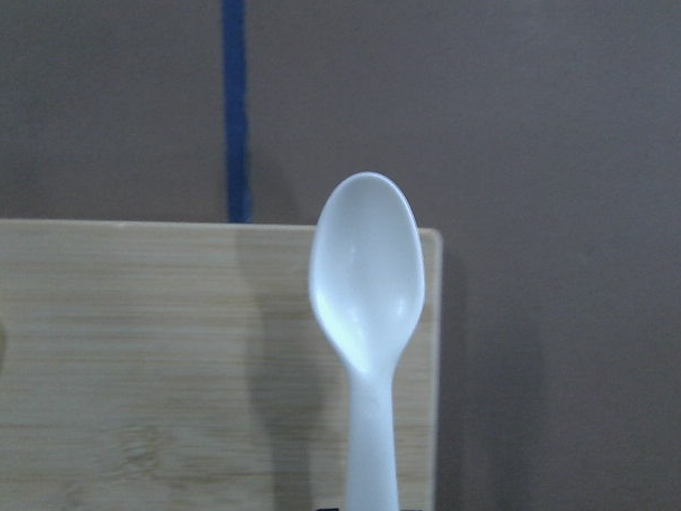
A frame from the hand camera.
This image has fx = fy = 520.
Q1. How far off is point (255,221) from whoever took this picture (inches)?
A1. 8.5 inches

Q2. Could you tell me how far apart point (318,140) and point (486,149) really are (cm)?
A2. 7.2 centimeters

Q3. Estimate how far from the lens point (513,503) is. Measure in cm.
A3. 20.6 centimeters

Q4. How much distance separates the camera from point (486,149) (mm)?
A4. 222 millimeters

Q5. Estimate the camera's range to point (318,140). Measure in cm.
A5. 22.0 centimeters

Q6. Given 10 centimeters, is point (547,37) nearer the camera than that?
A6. no

